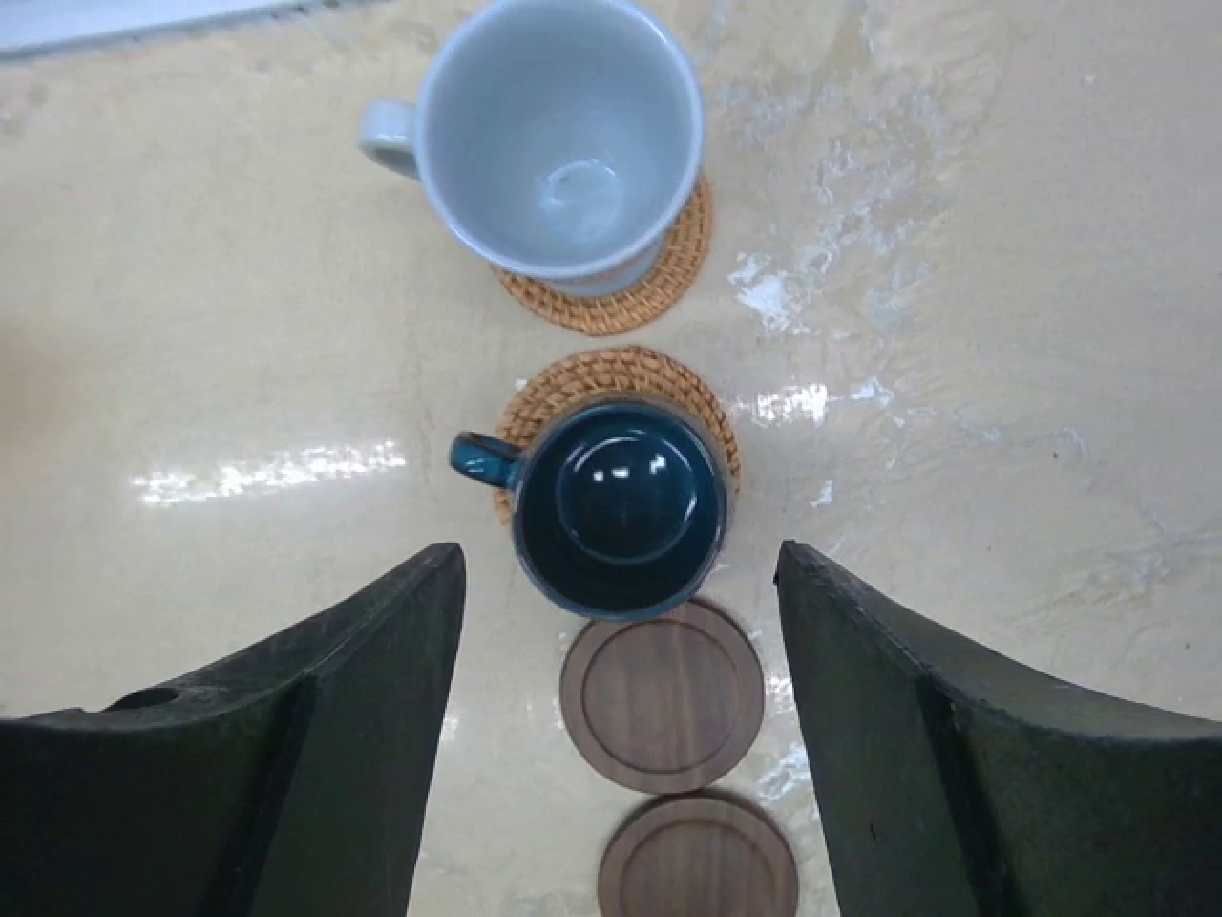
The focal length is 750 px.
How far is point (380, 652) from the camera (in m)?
0.10
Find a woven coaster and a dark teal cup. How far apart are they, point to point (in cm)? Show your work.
Woven coaster: at (600, 316), depth ≈ 32.3 cm
Dark teal cup: at (621, 491), depth ≈ 30.6 cm
Difference in the image plane ≈ 7.5 cm
Depth difference = 32.3 − 30.6 = 1.7 cm
Total distance = √(difference in the image plane² + depth difference²) = √(7.5² + 1.7²) = 7.7 cm
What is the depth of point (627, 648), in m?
0.33
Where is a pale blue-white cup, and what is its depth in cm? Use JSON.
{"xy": [548, 138], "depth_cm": 27.3}
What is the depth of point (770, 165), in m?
0.32
